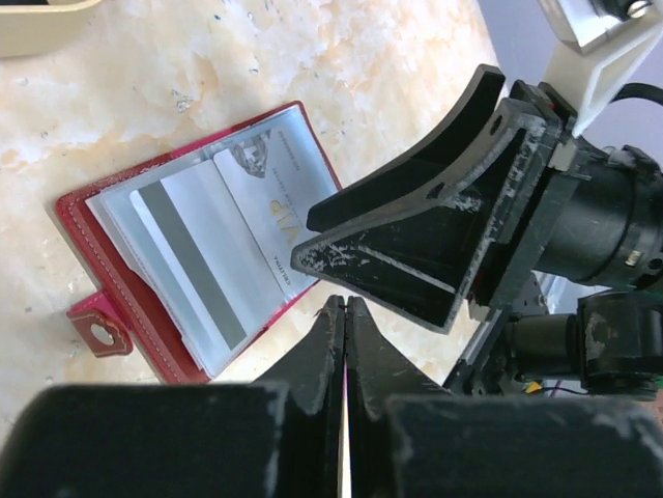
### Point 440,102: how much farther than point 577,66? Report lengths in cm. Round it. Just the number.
27

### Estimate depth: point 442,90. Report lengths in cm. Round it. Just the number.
44

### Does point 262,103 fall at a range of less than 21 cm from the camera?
nope

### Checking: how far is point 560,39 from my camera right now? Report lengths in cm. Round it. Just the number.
17

